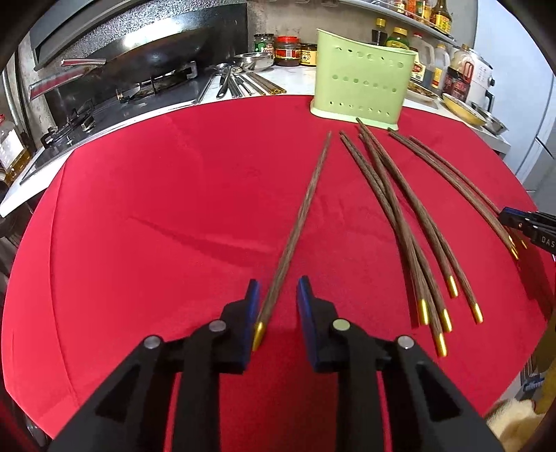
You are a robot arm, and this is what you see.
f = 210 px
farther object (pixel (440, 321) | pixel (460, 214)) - pixel (460, 214)
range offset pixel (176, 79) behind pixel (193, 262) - 0.270m
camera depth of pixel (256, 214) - 0.170m
